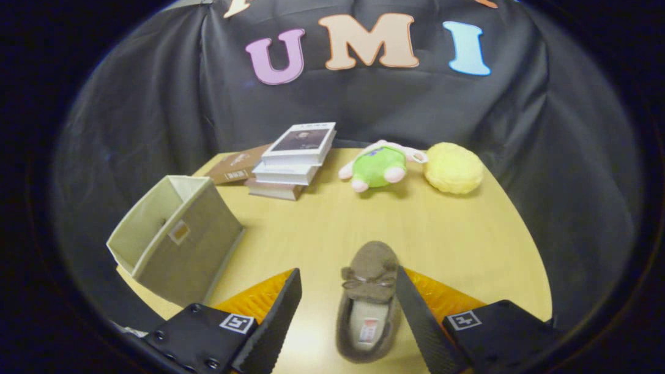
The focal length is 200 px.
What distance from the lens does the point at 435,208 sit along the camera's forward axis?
16.50 inches

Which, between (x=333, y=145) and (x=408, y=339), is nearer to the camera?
(x=408, y=339)

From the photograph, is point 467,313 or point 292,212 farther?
point 292,212

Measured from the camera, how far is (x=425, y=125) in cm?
69.9

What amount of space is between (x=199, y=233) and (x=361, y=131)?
0.73m

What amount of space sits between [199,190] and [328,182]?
0.34 m

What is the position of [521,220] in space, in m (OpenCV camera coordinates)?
(0.465, 0.088, 0.325)

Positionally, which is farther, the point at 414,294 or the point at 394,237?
the point at 394,237

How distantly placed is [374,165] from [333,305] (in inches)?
13.83

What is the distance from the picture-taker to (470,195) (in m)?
0.43

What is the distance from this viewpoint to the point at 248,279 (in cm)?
33.1

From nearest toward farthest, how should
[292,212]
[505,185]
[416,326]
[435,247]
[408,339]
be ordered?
[416,326], [408,339], [435,247], [292,212], [505,185]

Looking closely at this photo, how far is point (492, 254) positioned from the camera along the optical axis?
28.6 cm

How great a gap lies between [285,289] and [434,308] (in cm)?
8.8

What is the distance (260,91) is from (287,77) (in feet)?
0.53

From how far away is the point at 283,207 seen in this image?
492mm

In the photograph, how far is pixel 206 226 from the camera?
0.32 m

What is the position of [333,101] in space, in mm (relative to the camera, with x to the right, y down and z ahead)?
(-3, -408, 766)

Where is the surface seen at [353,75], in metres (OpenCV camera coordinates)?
(0.068, -0.499, 0.668)

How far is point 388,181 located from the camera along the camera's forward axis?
440mm

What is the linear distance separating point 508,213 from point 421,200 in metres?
0.24

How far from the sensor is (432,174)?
1.503 ft

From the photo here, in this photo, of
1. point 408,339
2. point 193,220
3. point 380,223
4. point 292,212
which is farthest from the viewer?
point 292,212
